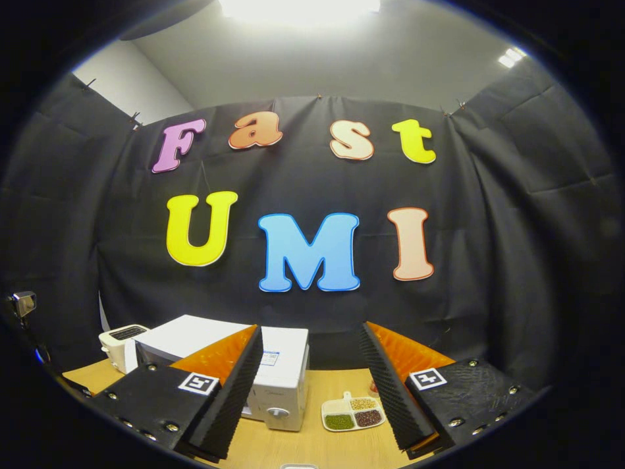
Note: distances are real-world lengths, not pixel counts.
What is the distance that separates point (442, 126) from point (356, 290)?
0.986 metres

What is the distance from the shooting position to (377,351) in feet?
0.341

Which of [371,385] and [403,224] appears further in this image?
[403,224]

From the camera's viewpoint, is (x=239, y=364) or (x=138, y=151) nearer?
(x=239, y=364)

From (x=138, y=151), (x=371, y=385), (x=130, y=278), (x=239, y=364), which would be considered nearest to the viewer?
(x=239, y=364)

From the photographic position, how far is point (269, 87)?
5.139 ft

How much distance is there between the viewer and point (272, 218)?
2.399 ft

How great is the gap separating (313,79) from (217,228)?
1.822m

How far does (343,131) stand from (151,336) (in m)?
1.043

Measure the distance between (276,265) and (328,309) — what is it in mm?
252

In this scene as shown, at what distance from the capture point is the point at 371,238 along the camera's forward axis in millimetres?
733

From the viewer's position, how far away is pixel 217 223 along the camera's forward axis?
0.713m

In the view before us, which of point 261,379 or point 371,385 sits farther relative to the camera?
point 371,385

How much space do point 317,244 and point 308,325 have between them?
1.083 feet

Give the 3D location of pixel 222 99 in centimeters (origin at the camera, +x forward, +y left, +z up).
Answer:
(164.8, 94.0, 164.2)

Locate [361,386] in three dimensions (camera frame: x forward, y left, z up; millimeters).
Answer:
(498, -162, -551)

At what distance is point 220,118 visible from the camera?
2.578 ft

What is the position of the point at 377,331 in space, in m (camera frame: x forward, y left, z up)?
(0.130, -0.046, -0.078)

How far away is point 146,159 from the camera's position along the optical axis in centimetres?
71.8

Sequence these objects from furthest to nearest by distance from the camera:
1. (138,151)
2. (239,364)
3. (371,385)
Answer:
(138,151)
(371,385)
(239,364)

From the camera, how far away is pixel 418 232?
2.381 ft

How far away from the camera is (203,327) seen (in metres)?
0.481

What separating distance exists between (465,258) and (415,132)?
0.660m
